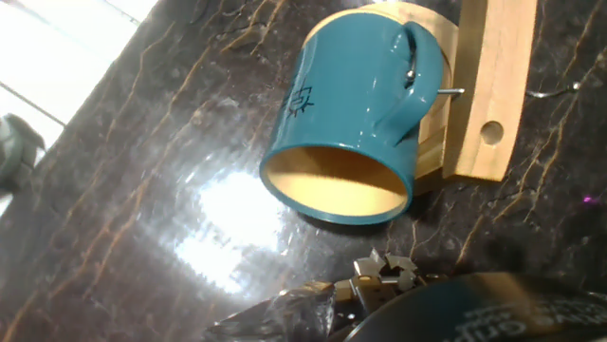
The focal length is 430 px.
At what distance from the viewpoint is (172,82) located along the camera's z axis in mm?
395

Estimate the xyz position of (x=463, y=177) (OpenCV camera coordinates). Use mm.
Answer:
(66, 1, 186)

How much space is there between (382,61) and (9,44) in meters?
0.364

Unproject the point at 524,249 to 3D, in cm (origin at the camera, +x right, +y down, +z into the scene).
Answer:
(19.2, 6.8, 38.8)

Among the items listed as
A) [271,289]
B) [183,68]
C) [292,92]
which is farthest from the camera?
[183,68]

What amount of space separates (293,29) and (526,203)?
270 millimetres

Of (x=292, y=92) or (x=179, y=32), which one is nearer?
(x=292, y=92)

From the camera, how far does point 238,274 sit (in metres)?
0.373

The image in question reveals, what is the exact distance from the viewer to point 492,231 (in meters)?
0.389

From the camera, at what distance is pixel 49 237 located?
0.370 m

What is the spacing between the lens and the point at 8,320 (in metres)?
0.358

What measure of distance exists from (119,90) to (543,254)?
41.1 centimetres

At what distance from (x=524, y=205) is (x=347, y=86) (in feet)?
0.871

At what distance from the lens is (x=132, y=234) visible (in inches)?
14.71

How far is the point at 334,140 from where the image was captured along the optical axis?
0.195 m

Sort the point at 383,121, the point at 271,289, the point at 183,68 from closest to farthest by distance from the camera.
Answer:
1. the point at 383,121
2. the point at 271,289
3. the point at 183,68

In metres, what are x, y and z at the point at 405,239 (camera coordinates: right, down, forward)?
(0.085, 0.059, 0.383)

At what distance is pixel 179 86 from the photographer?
0.395 meters

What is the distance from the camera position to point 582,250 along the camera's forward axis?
15.39 inches

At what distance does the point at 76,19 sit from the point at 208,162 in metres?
0.184

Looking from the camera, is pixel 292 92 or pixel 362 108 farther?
pixel 292 92

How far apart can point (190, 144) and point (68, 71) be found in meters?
0.131

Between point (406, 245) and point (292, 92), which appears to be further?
point (406, 245)
